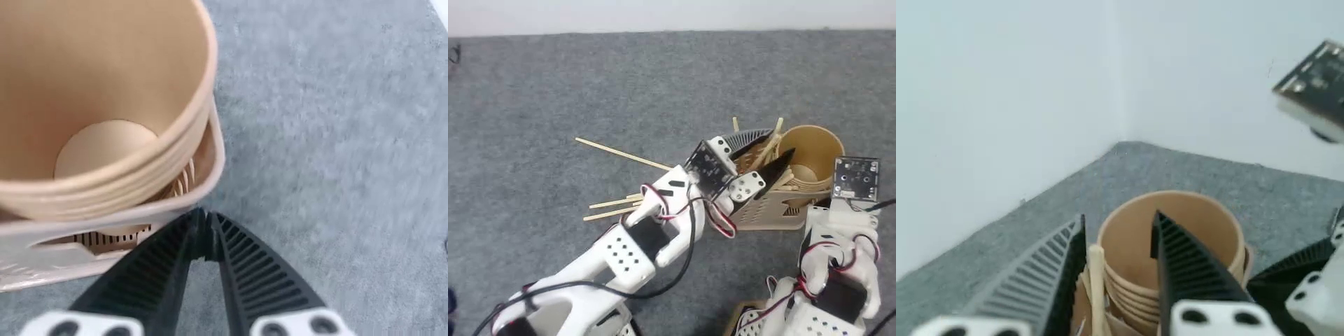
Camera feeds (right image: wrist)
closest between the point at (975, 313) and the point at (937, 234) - the point at (975, 313)
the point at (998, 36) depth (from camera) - 47.7 centimetres
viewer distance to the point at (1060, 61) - 57.6 centimetres
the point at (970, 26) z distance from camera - 44.2 centimetres
